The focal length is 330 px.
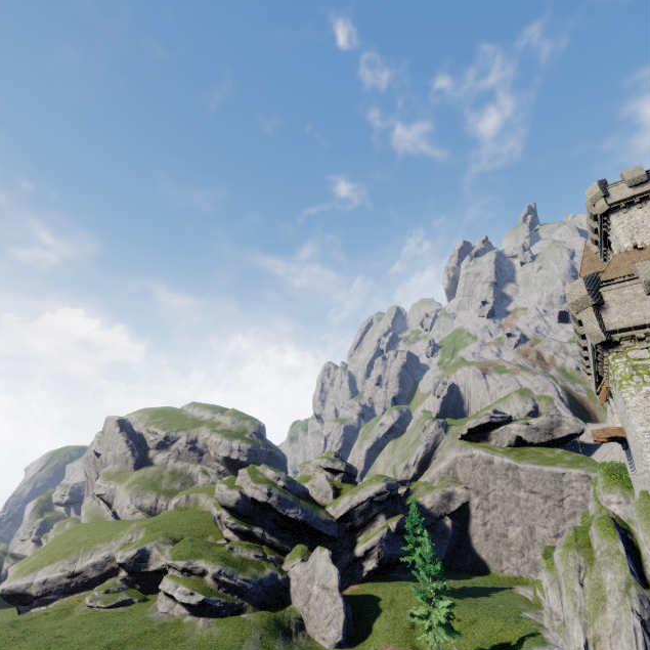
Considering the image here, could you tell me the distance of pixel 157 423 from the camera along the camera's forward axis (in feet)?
253

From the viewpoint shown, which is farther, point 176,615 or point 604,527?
point 176,615

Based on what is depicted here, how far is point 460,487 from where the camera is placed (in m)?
55.8

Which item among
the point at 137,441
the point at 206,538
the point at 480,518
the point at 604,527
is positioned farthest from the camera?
the point at 137,441

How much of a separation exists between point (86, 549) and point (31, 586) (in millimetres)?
6357

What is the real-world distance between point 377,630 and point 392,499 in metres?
16.4

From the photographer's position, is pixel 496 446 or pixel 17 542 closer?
pixel 496 446

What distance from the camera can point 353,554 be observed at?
4655cm

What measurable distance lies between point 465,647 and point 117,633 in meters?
34.5

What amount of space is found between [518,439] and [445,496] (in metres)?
15.8

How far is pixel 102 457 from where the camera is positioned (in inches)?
2870

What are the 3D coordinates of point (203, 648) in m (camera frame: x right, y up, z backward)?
(-11.73, -31.12, -31.31)

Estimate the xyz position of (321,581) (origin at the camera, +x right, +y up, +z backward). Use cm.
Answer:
(-40, -3092, -3920)

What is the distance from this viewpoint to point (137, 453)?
6905 centimetres

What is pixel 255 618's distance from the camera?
36021 mm

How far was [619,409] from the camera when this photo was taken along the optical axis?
21074 millimetres

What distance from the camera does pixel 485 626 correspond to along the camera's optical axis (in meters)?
34.2

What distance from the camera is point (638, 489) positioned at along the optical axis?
25186mm

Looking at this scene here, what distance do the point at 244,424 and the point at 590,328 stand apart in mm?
72229

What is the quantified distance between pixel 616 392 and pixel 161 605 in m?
49.1

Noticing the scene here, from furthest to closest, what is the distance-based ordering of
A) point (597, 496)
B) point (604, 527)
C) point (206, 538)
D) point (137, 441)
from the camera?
point (137, 441) → point (206, 538) → point (597, 496) → point (604, 527)

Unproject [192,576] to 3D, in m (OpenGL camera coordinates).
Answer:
(-15.61, -29.77, -38.48)
